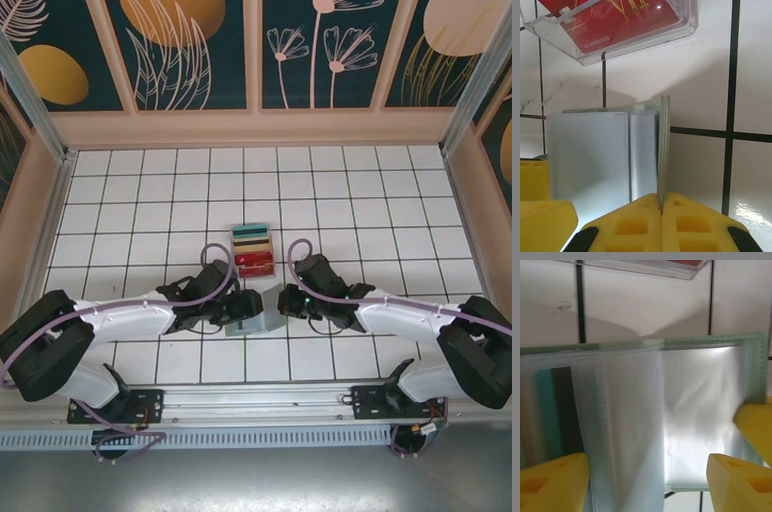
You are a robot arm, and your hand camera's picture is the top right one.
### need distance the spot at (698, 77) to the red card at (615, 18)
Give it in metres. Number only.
0.06

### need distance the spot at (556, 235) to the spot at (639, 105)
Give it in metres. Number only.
0.09

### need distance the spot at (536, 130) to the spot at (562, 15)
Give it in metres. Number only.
0.15

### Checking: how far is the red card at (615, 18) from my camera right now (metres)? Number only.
0.13

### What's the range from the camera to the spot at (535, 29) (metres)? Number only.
0.14

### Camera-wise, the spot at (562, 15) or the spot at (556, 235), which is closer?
spot at (556, 235)

